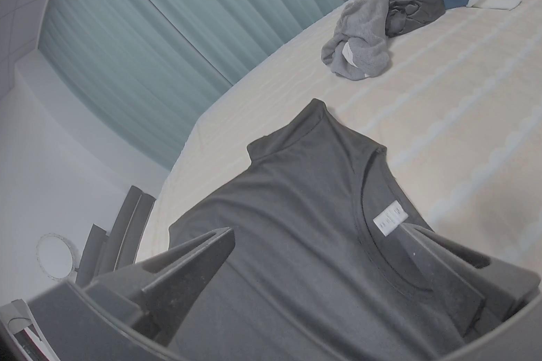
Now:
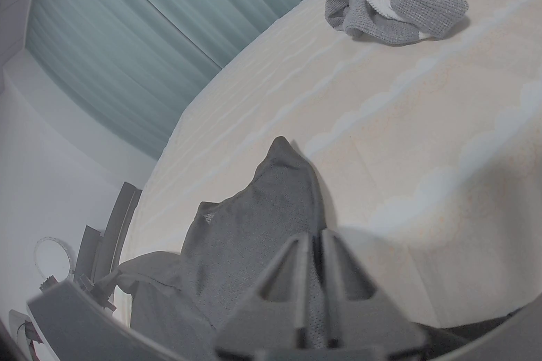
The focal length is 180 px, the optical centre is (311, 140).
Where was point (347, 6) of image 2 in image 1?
[334, 52]
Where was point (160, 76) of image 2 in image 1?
[174, 88]
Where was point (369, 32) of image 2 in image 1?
[342, 74]
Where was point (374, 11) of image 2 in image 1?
[346, 60]
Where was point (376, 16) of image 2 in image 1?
[347, 62]
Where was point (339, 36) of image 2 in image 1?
[328, 71]
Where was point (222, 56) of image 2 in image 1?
[232, 73]
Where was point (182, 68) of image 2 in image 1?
[195, 82]
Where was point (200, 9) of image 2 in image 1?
[214, 30]
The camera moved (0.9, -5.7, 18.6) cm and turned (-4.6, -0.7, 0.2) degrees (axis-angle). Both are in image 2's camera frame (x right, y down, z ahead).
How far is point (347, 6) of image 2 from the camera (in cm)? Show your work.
Match in image 1: (334, 52)
Lens distortion: too large to triangulate
Estimated depth ~ 23.4 cm
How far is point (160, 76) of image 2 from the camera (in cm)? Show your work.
Match in image 1: (174, 88)
Lens distortion: too large to triangulate
Estimated depth ~ 124.1 cm
